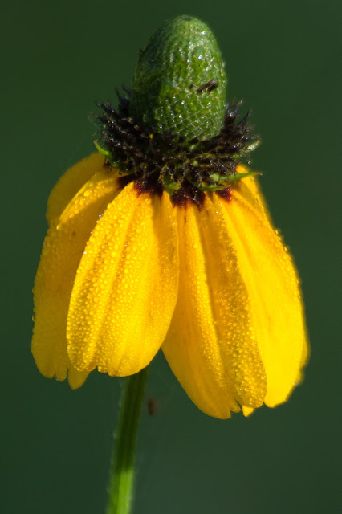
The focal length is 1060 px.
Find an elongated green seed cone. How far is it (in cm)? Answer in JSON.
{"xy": [180, 80], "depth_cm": 10.6}
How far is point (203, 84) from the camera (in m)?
0.11
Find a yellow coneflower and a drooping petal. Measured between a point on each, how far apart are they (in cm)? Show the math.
Yellow coneflower: at (170, 245), depth ≈ 10.5 cm
Drooping petal: at (267, 288), depth ≈ 11.0 cm
Difference in the image plane ≈ 1.1 cm
Depth difference = 11.0 − 10.5 = 0.5 cm
Straight-line distance = √(difference in the image plane² + depth difference²) = √(1.1² + 0.5²) = 1.2 cm
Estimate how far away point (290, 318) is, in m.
0.11
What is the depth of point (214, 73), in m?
0.11
